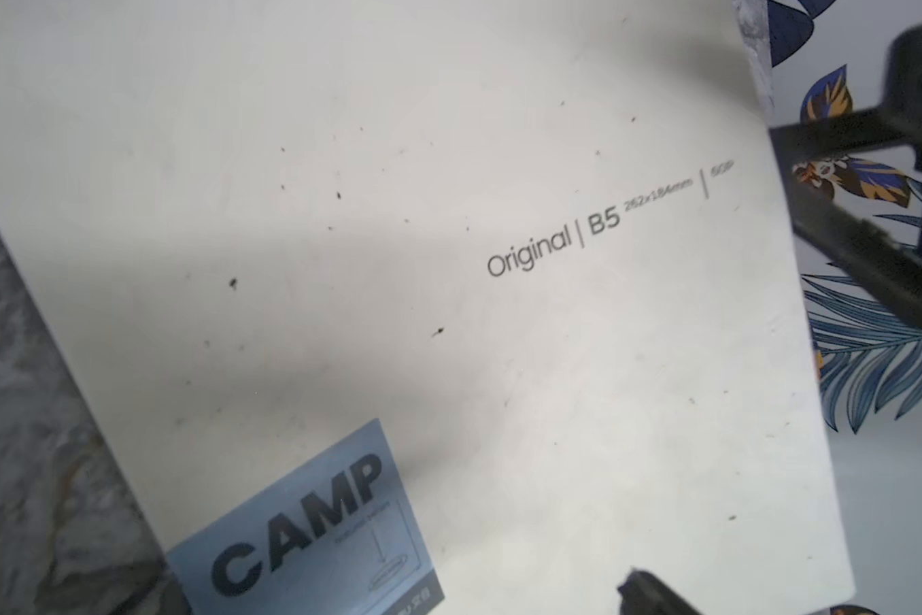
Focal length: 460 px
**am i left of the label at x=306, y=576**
No

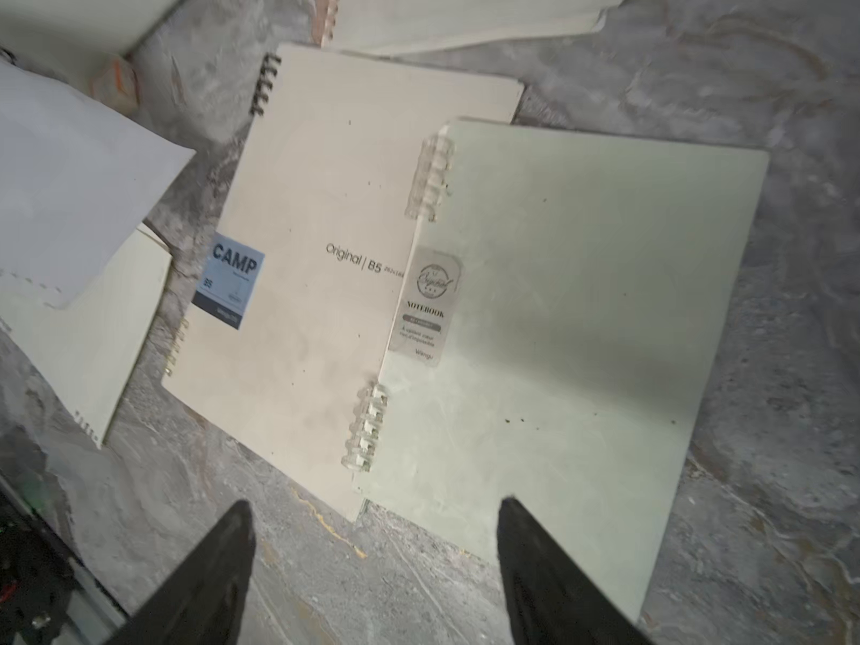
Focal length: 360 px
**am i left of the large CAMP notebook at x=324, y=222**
No

